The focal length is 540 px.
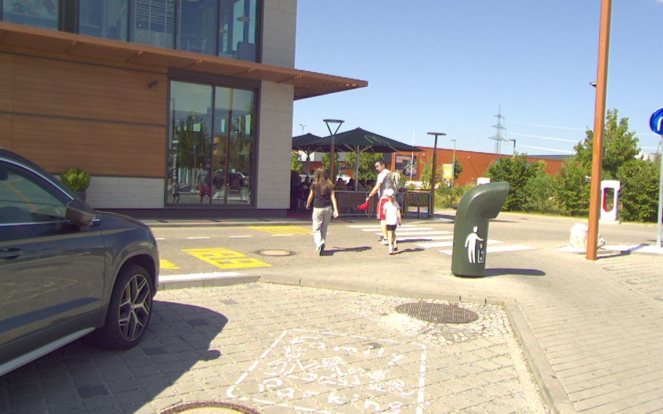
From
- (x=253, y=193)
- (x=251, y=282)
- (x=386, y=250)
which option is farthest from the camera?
(x=253, y=193)

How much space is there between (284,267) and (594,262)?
5649 millimetres

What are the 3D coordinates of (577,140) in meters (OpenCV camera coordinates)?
(14.38, -3.78, 32.47)

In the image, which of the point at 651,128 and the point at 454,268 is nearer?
the point at 454,268

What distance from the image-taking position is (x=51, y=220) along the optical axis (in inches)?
136

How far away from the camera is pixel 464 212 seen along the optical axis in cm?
784

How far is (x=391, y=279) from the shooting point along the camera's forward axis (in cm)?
718

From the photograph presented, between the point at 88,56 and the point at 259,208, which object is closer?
the point at 88,56

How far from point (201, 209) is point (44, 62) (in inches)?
208

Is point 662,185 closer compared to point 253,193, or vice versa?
point 253,193

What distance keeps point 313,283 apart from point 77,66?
9316 mm

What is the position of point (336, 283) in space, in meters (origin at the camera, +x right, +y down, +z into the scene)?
(0.06, 0.93, 6.90)

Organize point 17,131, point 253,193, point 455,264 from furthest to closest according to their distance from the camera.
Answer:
point 253,193, point 17,131, point 455,264

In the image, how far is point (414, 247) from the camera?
1091cm

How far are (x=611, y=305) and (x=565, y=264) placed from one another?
9.96ft

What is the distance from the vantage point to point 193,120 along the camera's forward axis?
3436cm

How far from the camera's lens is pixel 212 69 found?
48.4ft

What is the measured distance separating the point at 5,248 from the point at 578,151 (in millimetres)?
33363

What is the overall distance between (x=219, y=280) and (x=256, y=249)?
301cm

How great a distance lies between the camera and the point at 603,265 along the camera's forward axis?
9.61 meters

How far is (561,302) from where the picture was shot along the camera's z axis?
6505 millimetres

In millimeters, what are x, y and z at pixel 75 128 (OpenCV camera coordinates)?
(-6263, -1844, 12824)

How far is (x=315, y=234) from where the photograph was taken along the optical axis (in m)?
9.81
